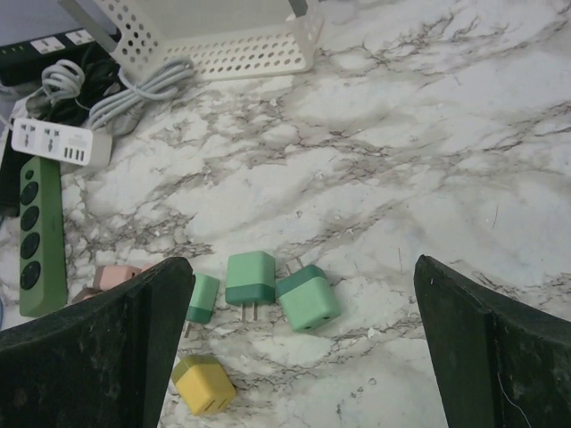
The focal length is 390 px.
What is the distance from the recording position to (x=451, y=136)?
33.8cm

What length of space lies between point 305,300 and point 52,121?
500 millimetres

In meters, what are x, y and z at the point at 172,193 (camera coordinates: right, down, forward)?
(-0.136, -0.024, 0.480)

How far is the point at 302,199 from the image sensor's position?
38.9 centimetres

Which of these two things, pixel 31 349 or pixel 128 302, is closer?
pixel 31 349

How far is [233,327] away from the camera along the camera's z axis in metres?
0.37

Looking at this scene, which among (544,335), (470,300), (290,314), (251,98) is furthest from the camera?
(251,98)

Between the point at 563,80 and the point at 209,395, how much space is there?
39.4 centimetres

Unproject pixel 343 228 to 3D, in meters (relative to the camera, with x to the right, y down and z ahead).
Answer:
(0.054, 0.014, 0.357)

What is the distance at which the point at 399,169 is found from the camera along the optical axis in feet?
1.15

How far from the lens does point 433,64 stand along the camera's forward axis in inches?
14.72

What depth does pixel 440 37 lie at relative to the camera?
1.248 feet

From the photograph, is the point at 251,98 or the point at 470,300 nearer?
the point at 470,300

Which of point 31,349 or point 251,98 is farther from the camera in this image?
point 251,98

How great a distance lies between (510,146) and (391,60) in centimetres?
15.8

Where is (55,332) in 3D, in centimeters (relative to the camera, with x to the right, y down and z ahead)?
(-4.6, 2.4, 8.1)

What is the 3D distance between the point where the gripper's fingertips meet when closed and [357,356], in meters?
0.19

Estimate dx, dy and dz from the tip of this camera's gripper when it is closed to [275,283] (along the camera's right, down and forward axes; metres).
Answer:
(-0.015, 0.045, 0.218)

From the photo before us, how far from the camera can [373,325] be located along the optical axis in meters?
0.31

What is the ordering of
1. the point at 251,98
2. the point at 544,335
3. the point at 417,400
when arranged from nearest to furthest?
the point at 544,335 < the point at 417,400 < the point at 251,98

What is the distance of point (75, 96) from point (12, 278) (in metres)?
0.27

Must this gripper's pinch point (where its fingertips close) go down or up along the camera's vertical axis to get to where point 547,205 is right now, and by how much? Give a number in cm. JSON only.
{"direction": "up", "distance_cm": 2.6}

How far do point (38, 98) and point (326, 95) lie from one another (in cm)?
44.0

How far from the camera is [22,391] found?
0.223 ft

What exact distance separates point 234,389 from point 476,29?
1.341ft

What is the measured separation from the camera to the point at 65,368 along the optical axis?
0.257ft

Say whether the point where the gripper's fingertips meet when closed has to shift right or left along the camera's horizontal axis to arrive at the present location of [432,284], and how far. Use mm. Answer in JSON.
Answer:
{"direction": "right", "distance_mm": 42}
